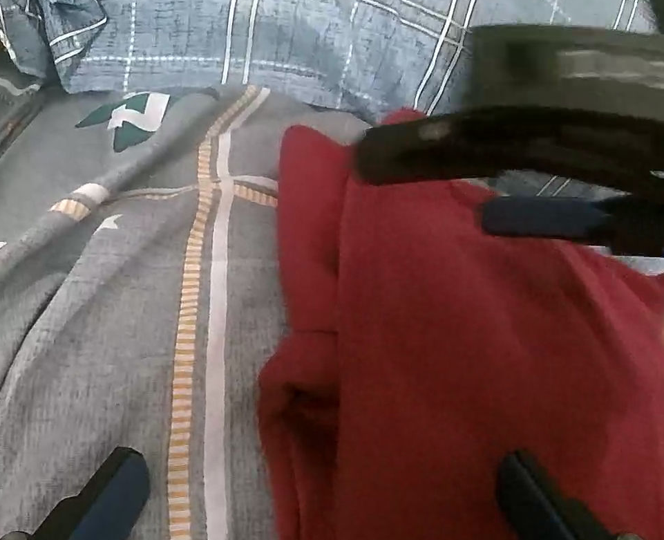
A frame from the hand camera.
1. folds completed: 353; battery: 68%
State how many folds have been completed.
353 folds
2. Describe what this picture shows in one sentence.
A plain dark red cloth lies on grey fabric patterned with stripes and leaf shapes, with a blue fabric with white lines behind it and dark gripper parts in the foreground.
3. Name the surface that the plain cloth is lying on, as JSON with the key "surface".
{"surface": "grey patterned fabric"}
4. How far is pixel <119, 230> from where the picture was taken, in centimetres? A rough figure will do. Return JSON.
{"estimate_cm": 15}
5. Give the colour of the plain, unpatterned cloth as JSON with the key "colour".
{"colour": "dark red"}
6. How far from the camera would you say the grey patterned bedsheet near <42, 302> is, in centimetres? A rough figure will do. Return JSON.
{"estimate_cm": 12}
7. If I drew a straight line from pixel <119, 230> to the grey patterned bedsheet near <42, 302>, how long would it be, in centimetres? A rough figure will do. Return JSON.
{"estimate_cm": 4}
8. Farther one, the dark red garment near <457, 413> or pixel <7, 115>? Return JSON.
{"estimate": "pixel <7, 115>"}
